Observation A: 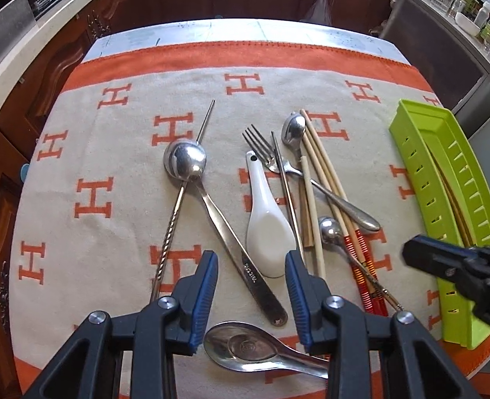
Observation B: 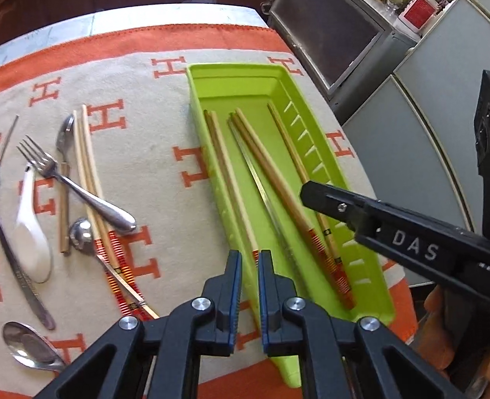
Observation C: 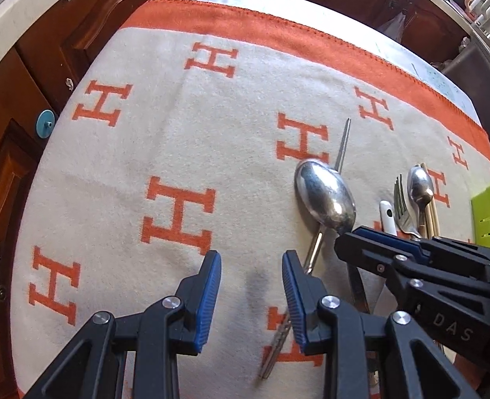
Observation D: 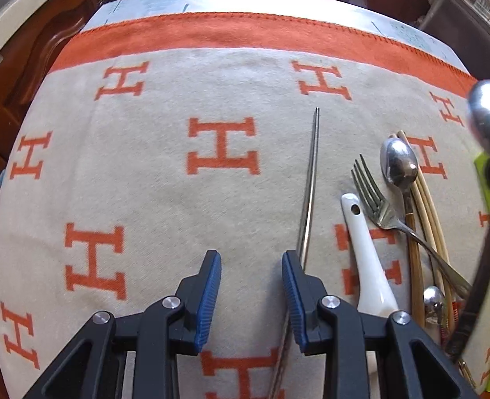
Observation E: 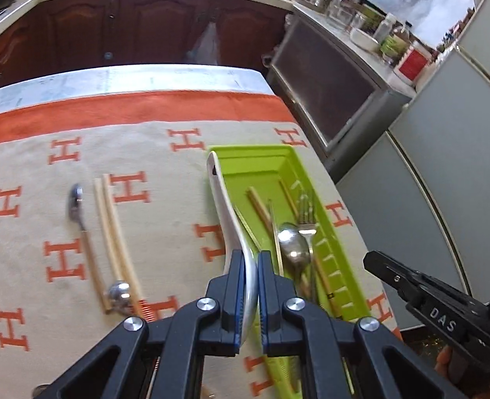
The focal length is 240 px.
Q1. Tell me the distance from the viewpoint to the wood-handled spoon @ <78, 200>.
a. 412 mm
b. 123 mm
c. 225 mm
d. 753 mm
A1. c

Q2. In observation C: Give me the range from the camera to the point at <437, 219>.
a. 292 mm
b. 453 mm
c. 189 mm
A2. c

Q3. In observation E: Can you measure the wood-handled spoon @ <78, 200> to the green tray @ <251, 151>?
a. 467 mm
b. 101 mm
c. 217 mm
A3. c

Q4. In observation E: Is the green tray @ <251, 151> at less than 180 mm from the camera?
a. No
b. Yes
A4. a

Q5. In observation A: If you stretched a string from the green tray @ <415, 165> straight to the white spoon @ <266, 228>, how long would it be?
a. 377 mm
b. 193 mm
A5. b

